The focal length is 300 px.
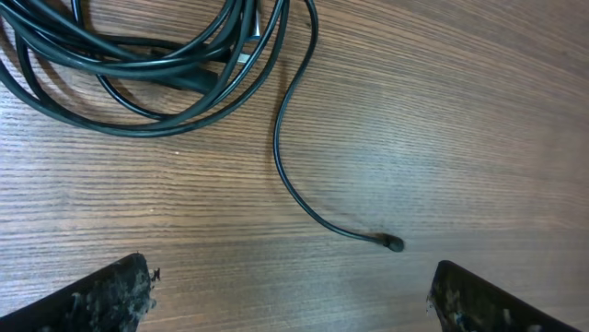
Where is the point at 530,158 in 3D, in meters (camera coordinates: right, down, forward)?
(0.218, -0.008, 0.274)

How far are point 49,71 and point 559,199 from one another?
0.425 metres

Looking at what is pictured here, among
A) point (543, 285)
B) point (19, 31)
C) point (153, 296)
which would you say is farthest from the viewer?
point (543, 285)

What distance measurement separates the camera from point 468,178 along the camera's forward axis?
0.246 meters

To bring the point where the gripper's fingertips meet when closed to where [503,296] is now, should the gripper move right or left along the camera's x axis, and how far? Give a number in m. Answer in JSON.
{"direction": "right", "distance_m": 0.049}

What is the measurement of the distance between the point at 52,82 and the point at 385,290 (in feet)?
0.799

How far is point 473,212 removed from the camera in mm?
255

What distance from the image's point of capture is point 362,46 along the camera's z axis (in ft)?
0.614

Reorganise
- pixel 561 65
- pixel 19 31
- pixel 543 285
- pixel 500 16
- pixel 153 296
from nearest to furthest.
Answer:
1. pixel 19 31
2. pixel 153 296
3. pixel 500 16
4. pixel 561 65
5. pixel 543 285

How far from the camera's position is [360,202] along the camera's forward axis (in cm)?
20.7

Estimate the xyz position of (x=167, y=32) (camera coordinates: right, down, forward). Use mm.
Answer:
(-62, -66, 145)

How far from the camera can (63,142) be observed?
0.137m

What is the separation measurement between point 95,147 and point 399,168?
0.614 feet

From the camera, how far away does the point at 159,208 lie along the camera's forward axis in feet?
0.518

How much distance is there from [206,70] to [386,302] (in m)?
0.211

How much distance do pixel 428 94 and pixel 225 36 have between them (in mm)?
150

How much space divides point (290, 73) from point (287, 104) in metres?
0.018

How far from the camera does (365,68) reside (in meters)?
0.191

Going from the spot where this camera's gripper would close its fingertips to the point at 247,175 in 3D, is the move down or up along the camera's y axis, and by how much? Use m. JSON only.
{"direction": "up", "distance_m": 0.029}

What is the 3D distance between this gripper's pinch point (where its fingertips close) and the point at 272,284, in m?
0.106

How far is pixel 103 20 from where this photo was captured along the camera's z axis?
13.5 cm

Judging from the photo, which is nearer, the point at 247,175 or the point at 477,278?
the point at 477,278

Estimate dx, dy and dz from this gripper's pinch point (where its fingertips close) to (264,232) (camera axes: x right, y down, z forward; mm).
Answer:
(-18, 7, 88)

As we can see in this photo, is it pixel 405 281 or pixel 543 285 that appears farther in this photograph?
pixel 543 285

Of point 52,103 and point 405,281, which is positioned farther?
point 405,281

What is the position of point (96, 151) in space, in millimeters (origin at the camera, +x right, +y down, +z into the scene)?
(-95, -7, 142)

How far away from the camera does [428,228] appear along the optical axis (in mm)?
238
